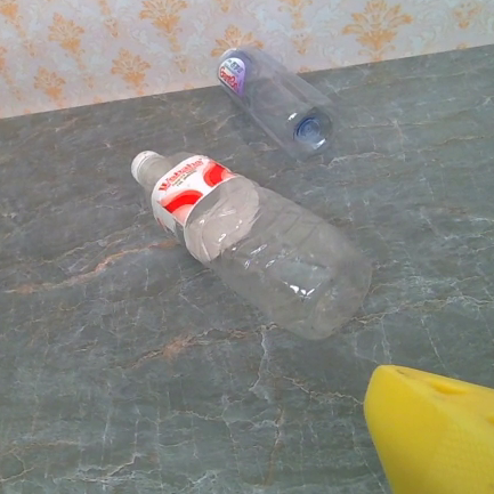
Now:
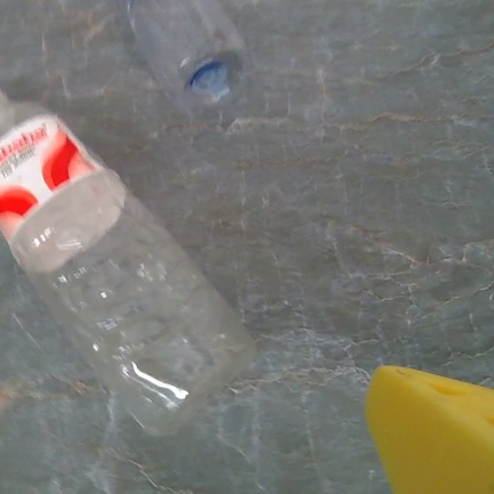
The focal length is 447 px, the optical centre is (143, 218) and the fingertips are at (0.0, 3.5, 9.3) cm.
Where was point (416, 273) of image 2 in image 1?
out of view
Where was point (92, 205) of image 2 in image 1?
[241, 190]
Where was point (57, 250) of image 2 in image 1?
[220, 218]
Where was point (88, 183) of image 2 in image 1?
[235, 180]
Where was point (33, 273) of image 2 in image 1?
[203, 238]
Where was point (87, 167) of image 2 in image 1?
[232, 175]
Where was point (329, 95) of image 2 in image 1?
[404, 133]
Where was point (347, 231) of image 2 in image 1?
[437, 211]
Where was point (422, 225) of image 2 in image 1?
out of view
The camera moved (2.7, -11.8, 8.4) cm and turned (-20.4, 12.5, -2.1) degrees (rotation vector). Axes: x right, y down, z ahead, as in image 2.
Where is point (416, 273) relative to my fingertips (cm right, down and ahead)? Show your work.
Match in image 1: out of view, so can't triangulate
Depth by eye ~ 22.1 cm
Right of the camera ~ 13.7 cm
Down from the camera ~ 2.7 cm
From the fingertips = (right, down, depth) - fingertips = (13.7, 2.7, 22.1) - (0.0, 3.5, 9.3) = (13.7, -0.8, 12.8) cm
Between the fingers? no
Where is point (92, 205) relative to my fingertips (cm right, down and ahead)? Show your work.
Match in image 1: (241, 190)
Lens distortion: small
Corrected for the turn = (241, 190) rotated by (20.4, -12.5, 2.1) degrees = (149, 24)
Shift in y = 24 - 205 = -181 px
Pixels from centre = 24 - 218 = -194 px
Depth = (focal length * move down - pixels from centre * move ahead) / shift = (447 * (-11.8) - (-194) * 8.4) / (-181) = (-5274.6 - (-1629.6)) / (-181) = -3645 / (-181) = 20.1 cm
Right of the camera = (x - centre x) * depth / focal length = (92 - 143) * 20.1 / 447 = -2.3 cm
Down from the camera = (y - centre y) * depth / focal length = (205 - 218) * 20.1 / 447 = -0.6 cm
From the fingertips = (right, down, depth) - fingertips = (-2.3, -0.6, 20.1) - (0.0, 3.5, 9.3) = (-2.3, -4.1, 10.8) cm
Between the fingers? no
